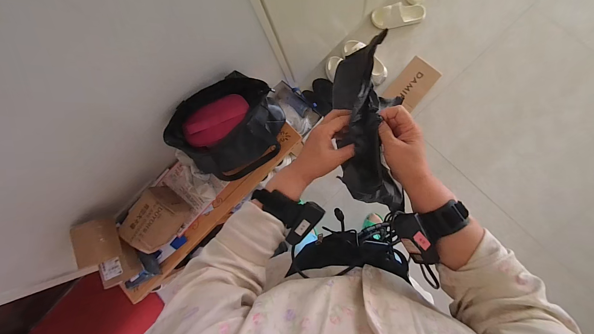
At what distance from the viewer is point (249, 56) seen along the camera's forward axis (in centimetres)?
82.1

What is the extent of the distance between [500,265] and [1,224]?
122.6cm

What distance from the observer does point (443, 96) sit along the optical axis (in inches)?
48.98

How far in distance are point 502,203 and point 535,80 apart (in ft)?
2.015

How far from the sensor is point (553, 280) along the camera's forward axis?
1.143 metres

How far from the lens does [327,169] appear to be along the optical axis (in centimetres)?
39.0

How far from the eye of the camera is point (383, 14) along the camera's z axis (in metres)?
1.281

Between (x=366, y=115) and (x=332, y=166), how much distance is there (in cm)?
9.2

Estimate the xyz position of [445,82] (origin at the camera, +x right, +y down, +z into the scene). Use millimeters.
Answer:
(712, -404, 1236)

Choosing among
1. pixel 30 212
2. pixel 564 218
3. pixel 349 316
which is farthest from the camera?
pixel 564 218

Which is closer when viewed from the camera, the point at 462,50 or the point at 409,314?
the point at 409,314

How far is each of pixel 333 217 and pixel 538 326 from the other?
41.31 inches

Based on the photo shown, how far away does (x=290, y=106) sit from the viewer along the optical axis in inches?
41.16

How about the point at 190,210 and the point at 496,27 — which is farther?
the point at 496,27

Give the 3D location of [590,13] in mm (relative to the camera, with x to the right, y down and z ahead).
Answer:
(1311, -686, 1148)

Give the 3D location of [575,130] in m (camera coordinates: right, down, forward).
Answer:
(1.285, -0.167, 1.186)

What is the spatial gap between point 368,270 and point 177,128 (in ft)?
2.067

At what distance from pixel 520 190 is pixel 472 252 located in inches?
46.32

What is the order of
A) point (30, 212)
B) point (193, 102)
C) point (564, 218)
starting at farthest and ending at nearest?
point (564, 218) → point (30, 212) → point (193, 102)

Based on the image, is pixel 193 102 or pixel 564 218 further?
pixel 564 218

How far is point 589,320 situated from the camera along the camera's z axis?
43.65 inches

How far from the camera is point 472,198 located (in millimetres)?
1123

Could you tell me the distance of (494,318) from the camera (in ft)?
0.950
